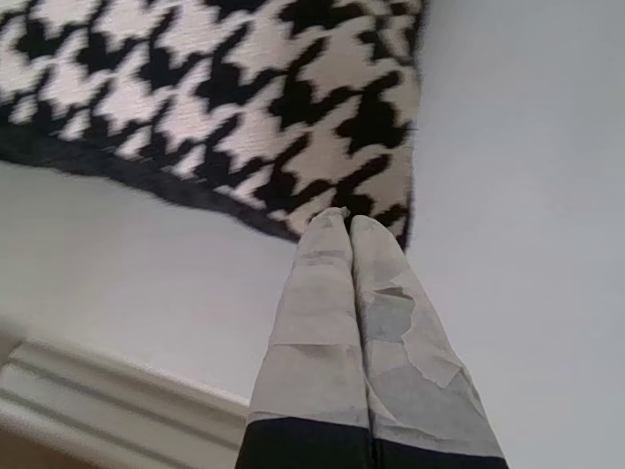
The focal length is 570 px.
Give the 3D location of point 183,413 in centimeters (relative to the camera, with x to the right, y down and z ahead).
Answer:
(-14.1, 19.4, 60.1)

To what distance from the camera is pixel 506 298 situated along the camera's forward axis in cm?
17.1

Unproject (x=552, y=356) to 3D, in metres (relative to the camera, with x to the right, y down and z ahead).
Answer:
(0.069, 0.035, 0.163)

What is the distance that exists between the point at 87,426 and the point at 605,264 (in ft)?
1.969

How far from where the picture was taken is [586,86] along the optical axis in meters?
0.199

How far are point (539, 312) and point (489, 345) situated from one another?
0.018 metres

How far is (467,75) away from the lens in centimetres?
20.7

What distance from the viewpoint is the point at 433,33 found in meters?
0.217

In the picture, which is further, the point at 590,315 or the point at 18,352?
the point at 18,352

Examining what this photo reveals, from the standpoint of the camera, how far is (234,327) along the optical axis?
0.633 feet

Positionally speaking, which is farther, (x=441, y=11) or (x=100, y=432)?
(x=100, y=432)

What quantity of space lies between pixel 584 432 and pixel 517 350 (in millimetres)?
28

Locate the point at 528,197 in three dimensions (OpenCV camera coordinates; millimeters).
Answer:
(69, -11, 184)

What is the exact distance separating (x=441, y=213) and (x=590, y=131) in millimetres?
57

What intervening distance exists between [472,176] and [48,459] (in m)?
0.726

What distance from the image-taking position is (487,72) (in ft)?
0.678

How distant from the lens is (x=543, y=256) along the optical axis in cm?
17.5

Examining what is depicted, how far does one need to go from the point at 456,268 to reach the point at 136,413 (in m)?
0.533

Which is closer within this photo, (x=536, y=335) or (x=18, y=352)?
(x=536, y=335)

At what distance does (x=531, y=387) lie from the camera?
6.31 inches

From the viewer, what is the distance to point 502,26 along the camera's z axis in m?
0.214
